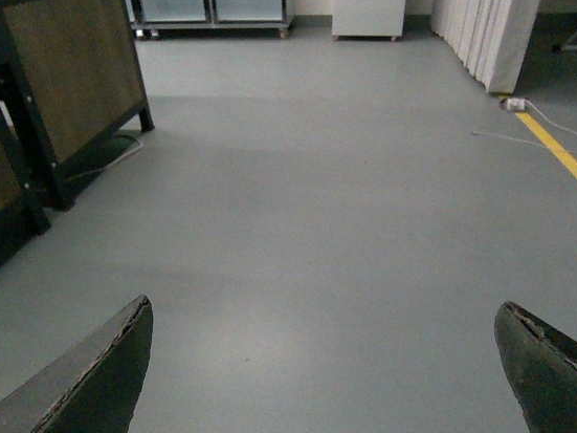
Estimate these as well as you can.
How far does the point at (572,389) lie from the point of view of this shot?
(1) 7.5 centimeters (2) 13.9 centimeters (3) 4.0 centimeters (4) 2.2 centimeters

1

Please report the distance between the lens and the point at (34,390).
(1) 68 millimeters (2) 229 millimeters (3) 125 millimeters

1

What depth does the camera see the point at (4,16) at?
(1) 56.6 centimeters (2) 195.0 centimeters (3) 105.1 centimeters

3

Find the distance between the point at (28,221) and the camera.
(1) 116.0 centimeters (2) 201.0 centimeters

1

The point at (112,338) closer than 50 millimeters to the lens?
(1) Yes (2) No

2

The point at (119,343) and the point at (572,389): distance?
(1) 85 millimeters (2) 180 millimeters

1

